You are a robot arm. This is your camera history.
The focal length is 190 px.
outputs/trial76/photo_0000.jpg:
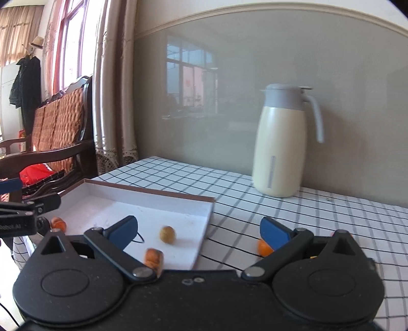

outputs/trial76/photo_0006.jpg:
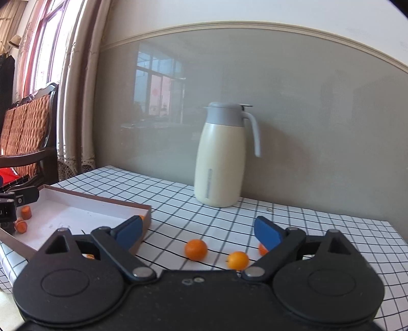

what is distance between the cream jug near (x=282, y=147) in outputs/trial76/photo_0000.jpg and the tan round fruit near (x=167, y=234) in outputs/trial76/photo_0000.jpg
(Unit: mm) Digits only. 310
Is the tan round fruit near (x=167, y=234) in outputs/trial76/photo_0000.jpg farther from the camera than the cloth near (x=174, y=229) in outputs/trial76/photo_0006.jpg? No
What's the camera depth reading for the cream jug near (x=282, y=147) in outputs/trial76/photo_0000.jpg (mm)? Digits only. 407
